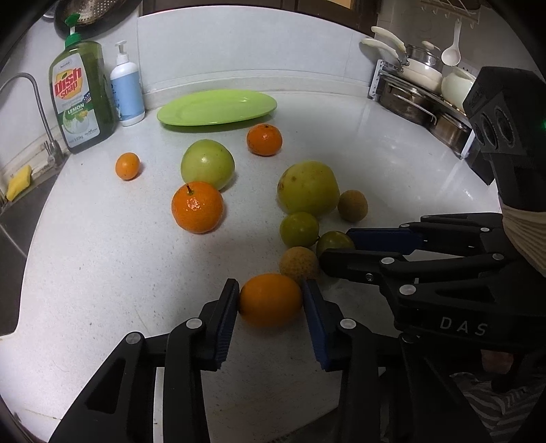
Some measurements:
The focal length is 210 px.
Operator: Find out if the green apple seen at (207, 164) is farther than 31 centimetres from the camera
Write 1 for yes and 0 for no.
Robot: 0
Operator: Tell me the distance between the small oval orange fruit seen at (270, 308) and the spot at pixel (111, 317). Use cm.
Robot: About 11.8 centimetres
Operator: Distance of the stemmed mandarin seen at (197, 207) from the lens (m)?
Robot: About 0.141 metres
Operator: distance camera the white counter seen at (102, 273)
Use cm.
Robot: About 13.0 centimetres
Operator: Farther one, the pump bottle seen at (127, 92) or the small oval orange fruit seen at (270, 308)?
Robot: The pump bottle
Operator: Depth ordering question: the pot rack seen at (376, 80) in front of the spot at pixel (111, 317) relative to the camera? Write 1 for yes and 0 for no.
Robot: 0
